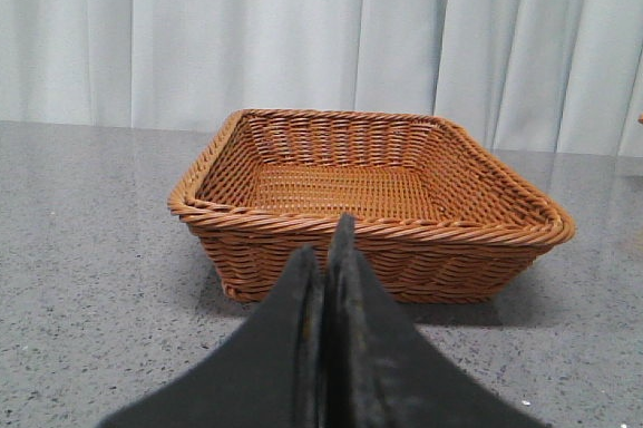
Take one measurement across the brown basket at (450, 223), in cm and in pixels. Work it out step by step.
Actual size ≈ 24.0 cm
Edges: (168, 204), (561, 208)
Size in the image = √((561 − 168)² + (208 − 204)²) = 393 px
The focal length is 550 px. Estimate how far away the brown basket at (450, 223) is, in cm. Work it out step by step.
Distance = focal length × actual size ÷ size in the image = 550 × 24.0 ÷ 393 = 33.6 cm
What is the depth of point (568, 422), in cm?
25.7
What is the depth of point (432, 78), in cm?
78.1
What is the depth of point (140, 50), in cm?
75.6
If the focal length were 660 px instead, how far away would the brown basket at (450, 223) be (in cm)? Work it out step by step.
Distance = focal length × actual size ÷ size in the image = 660 × 24.0 ÷ 393 = 40.3 cm
